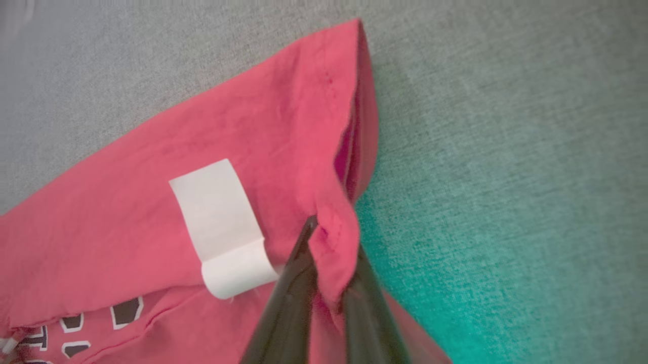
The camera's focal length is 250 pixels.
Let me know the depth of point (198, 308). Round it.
4 in
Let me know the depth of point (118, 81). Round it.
6 in
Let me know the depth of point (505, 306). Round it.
3 in
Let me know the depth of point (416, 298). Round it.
4 in
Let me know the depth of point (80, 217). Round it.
5 in
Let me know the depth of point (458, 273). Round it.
4 in
